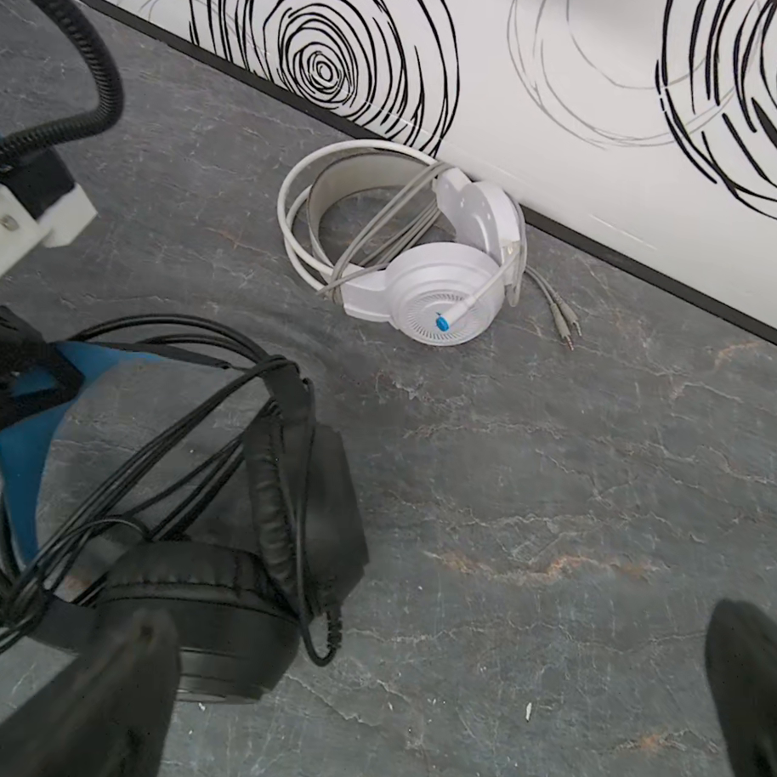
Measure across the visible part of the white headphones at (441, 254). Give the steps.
Real size: about 28.4 cm
Edges: (279, 194), (559, 298)
Size in pixels = sqrt((559 - 279)^2 + (298 - 194)^2) = 299 px
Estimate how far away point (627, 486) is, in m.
0.467
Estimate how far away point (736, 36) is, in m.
0.451
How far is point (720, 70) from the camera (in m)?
0.473
